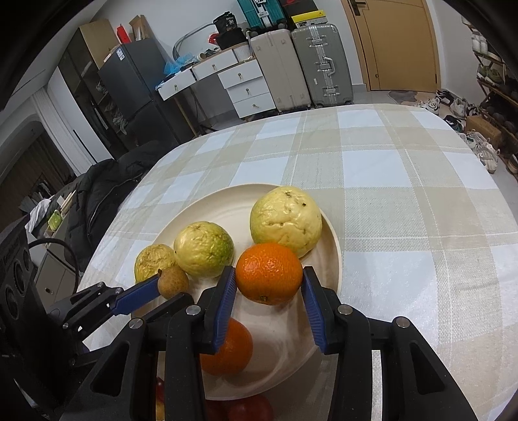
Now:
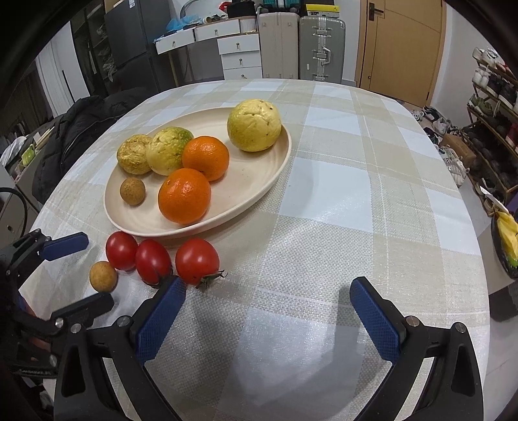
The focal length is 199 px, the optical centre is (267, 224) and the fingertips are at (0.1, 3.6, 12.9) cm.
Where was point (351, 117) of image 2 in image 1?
[393, 156]
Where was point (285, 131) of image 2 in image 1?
[327, 225]
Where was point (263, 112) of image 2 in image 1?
[294, 217]
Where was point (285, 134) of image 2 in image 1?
[328, 229]
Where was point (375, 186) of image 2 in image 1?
[441, 275]
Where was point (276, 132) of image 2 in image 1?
[317, 236]
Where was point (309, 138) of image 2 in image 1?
[356, 211]
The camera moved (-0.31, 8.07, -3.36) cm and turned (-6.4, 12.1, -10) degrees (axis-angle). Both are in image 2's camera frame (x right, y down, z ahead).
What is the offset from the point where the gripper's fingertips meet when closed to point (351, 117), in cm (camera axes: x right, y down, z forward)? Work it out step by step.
Same point in image 1: (393, 156)
Lens distortion: too large to triangulate
Estimated depth ≈ 25.2 cm
Right of the camera ≈ 12.8 cm
Down from the camera ≈ -16.2 cm
Offset = (right, down, depth) - fingertips = (12.8, -16.2, 25.2) - (0.1, 3.6, 12.9) = (12.7, -19.8, 12.3) cm
Is that point where the fingertips would close? no
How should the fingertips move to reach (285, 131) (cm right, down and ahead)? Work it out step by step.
Same point in image 1: (327, 225)
Lens distortion: too large to triangulate
Estimated depth ≈ 17.5 cm
Right of the camera ≈ 1.7 cm
Down from the camera ≈ -8.8 cm
Offset = (right, down, depth) - fingertips = (1.7, -8.8, 17.5) - (0.1, 3.6, 12.9) = (1.6, -12.4, 4.6) cm
Is that point where the fingertips would close? no
